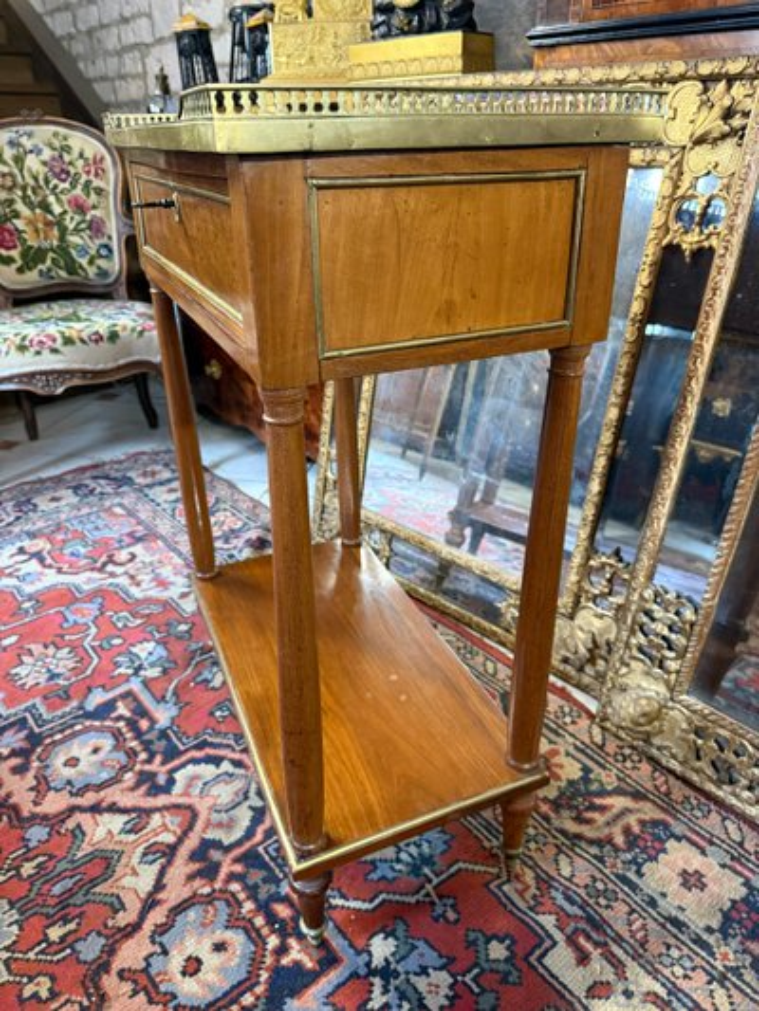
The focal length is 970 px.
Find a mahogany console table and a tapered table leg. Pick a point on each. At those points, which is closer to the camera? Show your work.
Mahogany console table: at (350, 306), depth: about 90.0 cm
Tapered table leg: at (296, 640), depth: about 102.1 cm
Comparison: 90.0 < 102.1
Answer: mahogany console table
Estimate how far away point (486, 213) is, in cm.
92.1
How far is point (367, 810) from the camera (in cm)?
121.7
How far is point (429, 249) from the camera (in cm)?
91.1
